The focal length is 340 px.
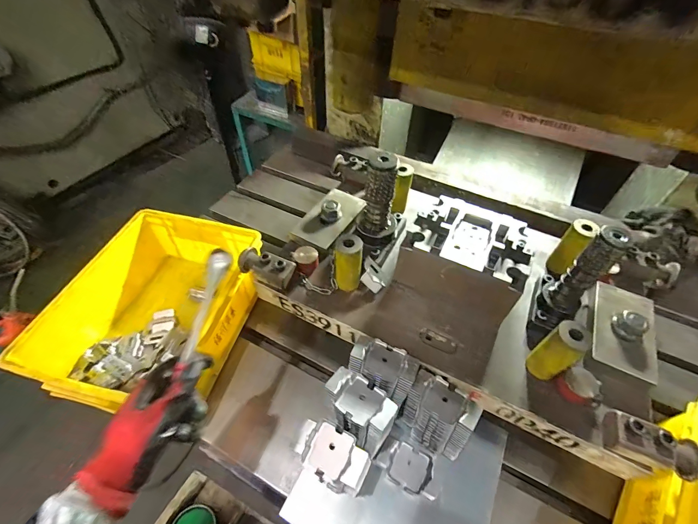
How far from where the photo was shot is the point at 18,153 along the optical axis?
6.570 feet

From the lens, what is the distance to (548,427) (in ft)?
1.452

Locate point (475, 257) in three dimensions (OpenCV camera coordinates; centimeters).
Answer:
(18.4, -0.6, 49.2)

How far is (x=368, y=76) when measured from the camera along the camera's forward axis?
30.3 centimetres

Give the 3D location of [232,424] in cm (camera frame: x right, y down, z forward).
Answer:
(-18.8, 26.1, 54.0)

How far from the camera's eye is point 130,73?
224.4cm

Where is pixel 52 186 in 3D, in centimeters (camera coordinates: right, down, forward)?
(-194.1, -49.5, 220.3)

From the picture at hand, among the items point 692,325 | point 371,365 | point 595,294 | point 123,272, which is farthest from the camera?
point 692,325

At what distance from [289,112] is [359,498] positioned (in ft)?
4.527

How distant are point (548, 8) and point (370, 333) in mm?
413

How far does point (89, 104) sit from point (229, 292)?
248.9 centimetres

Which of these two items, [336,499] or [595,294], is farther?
[595,294]

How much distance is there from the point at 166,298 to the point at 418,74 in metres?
0.697

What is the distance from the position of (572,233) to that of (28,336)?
33.79 inches

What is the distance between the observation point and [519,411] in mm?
441

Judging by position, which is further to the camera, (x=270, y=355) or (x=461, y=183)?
(x=461, y=183)

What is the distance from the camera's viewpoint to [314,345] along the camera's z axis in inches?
25.30

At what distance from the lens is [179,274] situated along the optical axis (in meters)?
0.763

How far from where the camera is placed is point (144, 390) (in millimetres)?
347

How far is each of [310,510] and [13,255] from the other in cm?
255.2

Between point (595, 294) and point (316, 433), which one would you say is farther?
point (595, 294)

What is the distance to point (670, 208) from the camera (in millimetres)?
716

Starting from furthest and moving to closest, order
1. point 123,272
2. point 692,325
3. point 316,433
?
point 692,325 > point 123,272 > point 316,433
